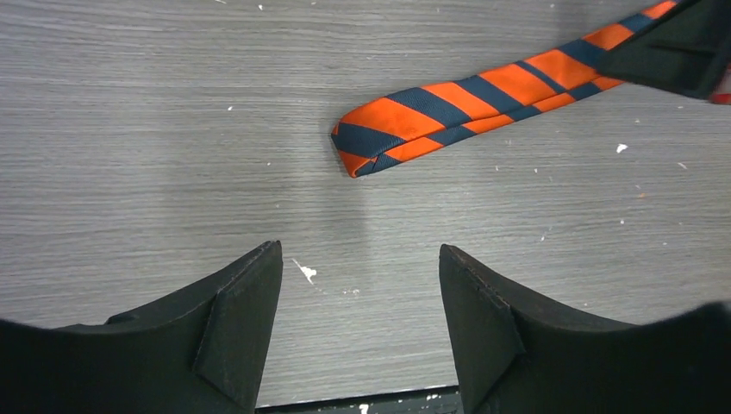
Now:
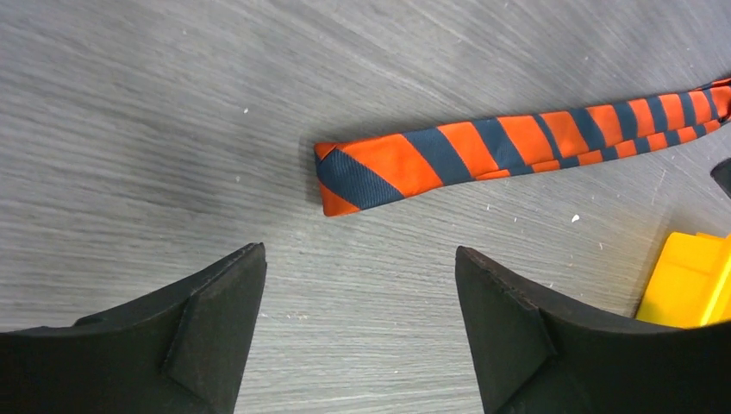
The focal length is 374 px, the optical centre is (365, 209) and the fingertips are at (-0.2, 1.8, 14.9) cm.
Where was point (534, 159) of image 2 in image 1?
[533, 99]
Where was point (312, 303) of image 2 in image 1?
[359, 279]
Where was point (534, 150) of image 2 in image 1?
[529, 91]
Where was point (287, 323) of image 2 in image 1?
[345, 297]
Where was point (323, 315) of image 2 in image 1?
[372, 287]
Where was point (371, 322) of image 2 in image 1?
[416, 287]
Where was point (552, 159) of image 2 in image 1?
[556, 93]
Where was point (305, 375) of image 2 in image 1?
[374, 336]
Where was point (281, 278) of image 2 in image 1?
[328, 265]
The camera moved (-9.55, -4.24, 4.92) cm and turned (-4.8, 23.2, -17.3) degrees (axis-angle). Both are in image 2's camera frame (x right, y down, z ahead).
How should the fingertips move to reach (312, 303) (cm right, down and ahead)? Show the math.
In image 1: (359, 279)
Lens distortion: small
Without the rotation = (359, 279) rotated by (4.8, -23.2, 17.3) degrees = (182, 223)
Disparity in x = 182 - 312 = -130 px
Pixels from centre = 182 - 365 = -183 px
Depth = (focal length × move right - pixels from centre × move ahead) / disparity = (374 × (-9.55) - (-183) × 4.92) / (-130) = (-3571.7 - (-900.36)) / (-130) = -2671.34 / (-130) = 20.5 cm
Right of the camera = (x - centre x) × depth / focal length = (312 - 365) × 20.5 / 374 = -2.9 cm
Down from the camera = (y - centre y) × depth / focal length = (303 - 209) × 20.5 / 374 = 5.2 cm
Offset = (right, down, depth) - fingertips = (-2.9, 5.2, 20.5) - (-0.2, 1.8, 14.9) = (-2.7, 3.4, 5.6) cm
Would closing now pinch that exact spot? no
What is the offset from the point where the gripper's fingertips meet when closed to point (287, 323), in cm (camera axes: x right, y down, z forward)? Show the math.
In image 1: (345, 297)
Lens distortion: small
Without the rotation = (345, 297) rotated by (4.8, -23.2, 17.3) degrees = (160, 238)
Disparity in x = 160 - 287 = -127 px
Pixels from centre = 160 - 365 = -205 px
Depth = (focal length × move right - pixels from centre × move ahead) / disparity = (374 × (-9.55) - (-205) × 4.92) / (-127) = (-3571.7 - (-1008.6)) / (-127) = -2563.1 / (-127) = 20.2 cm
Right of the camera = (x - centre x) × depth / focal length = (287 - 365) × 20.2 / 374 = -4.2 cm
Down from the camera = (y - centre y) × depth / focal length = (323 - 209) × 20.2 / 374 = 6.2 cm
Offset = (right, down, depth) - fingertips = (-4.2, 6.2, 20.2) - (-0.2, 1.8, 14.9) = (-4.0, 4.4, 5.3) cm
Would closing now pinch that exact spot? no
